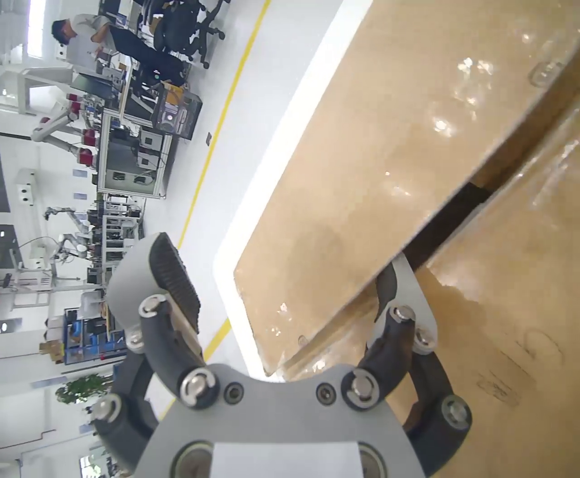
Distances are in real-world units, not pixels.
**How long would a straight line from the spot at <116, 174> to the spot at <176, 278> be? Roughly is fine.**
368 cm

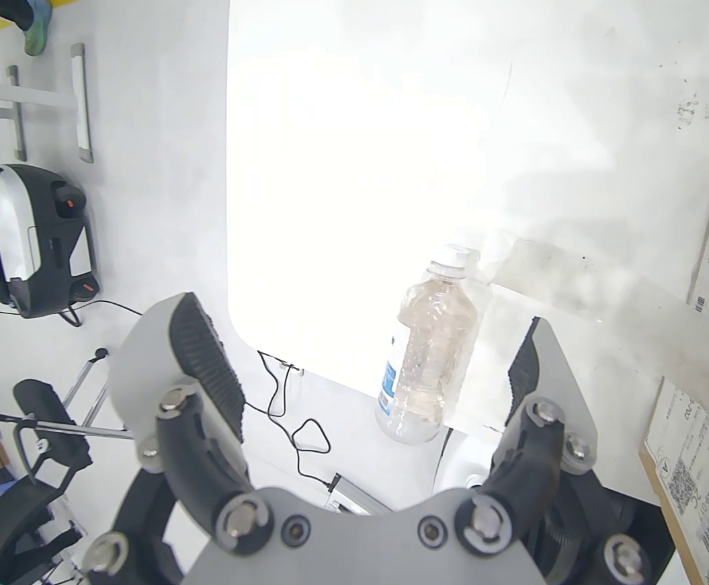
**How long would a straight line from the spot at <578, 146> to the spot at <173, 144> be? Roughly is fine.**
137 cm

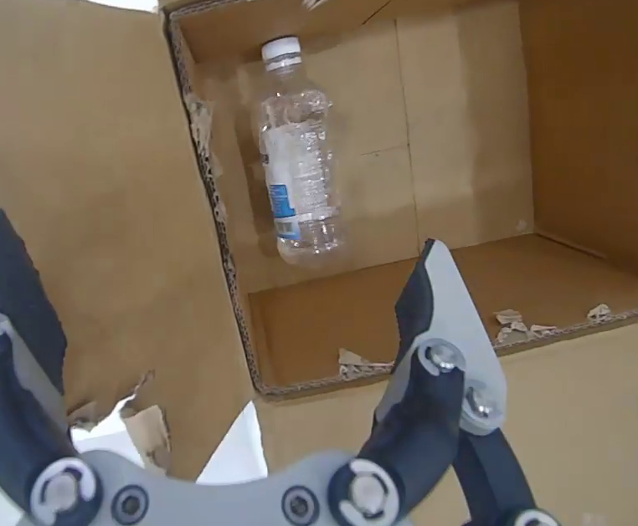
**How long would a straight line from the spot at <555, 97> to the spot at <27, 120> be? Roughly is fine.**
40 cm

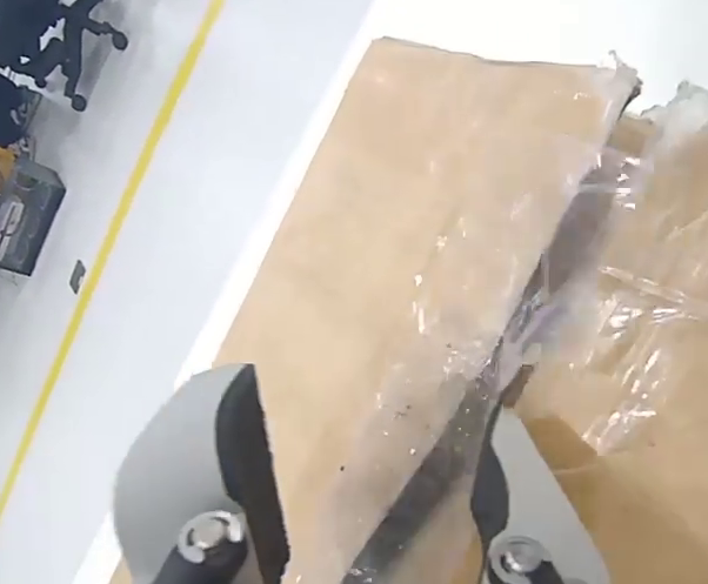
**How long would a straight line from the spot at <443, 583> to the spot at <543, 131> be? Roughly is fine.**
12 cm

